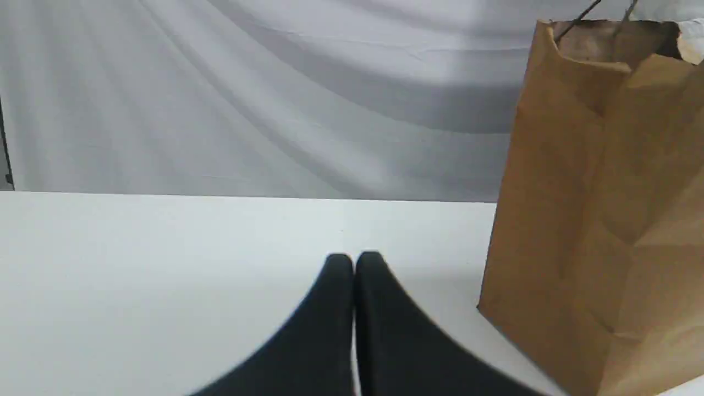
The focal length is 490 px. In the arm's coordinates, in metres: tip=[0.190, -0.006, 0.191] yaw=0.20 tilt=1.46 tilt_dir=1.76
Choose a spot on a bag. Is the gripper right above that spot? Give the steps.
Bag: pixel (592, 298)
Spot straight below the gripper: below the picture
Error right in the picture ≈ 0.181 m
Error up in the picture ≈ 0.177 m
Picture right, in the arm's axes = (cos(yaw), sin(yaw)) = (cos(0.20), sin(0.20)) = (0.980, 0.199)
Picture up, in the arm's axes = (-sin(yaw), cos(yaw)) = (-0.199, 0.980)
Move = error right · picture right + error up · picture up = 0.181 · (0.980, 0.199) + 0.177 · (-0.199, 0.980) = (0.142, 0.209) m
Target = tip + move = (0.190, -0.006) + (0.142, 0.209) = (0.332, 0.203) m
Length of the move = √(0.142² + 0.209²) = 0.253 m
Lined up (within 0.02 m)? 0.253 ≥ 0.02, so no
